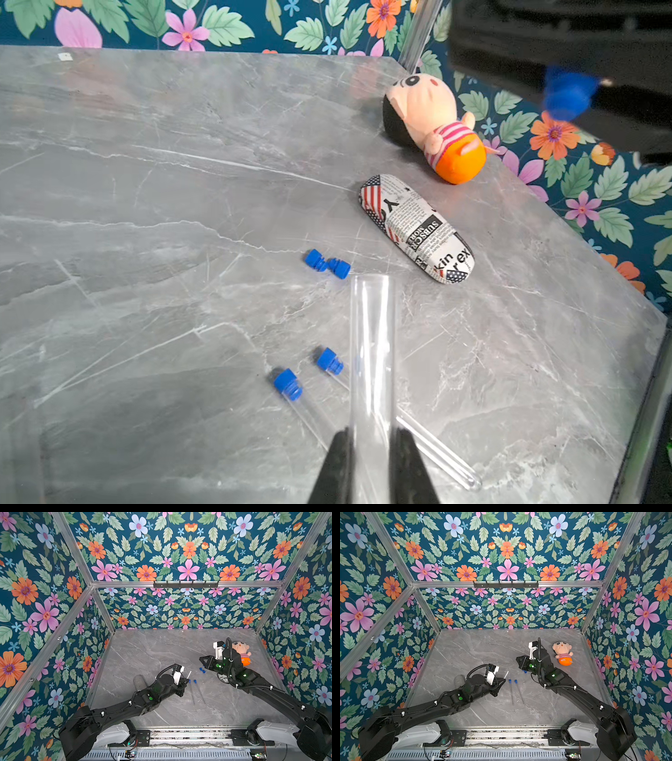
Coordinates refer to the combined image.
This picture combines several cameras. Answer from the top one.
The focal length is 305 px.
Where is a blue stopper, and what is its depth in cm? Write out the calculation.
Pixel: (564, 94)
Edges: (544, 89), (590, 103)
Span in the image = sqrt((590 - 544)^2 + (103 - 89)^2) = 48 px
Real span ≈ 1.4 cm
Distance from the camera = focal length * real span / span in the image = 305 * 1.4 / 48 = 8.9 cm
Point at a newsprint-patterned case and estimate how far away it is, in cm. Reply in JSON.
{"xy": [416, 236], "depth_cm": 33.7}
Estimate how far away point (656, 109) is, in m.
0.098
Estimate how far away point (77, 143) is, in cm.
29.2
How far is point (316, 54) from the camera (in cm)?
57.6
